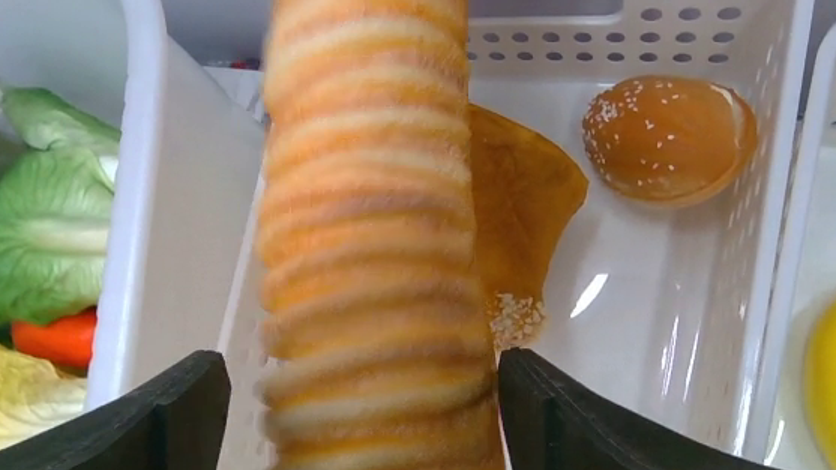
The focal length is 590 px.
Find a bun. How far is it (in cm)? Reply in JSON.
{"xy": [670, 135], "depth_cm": 23.2}
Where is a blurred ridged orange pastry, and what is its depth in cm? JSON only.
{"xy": [377, 301], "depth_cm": 11.9}
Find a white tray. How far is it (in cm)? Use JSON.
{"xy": [625, 286], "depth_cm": 28.2}
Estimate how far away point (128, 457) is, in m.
0.093
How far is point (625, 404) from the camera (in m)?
0.273
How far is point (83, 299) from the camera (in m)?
0.335
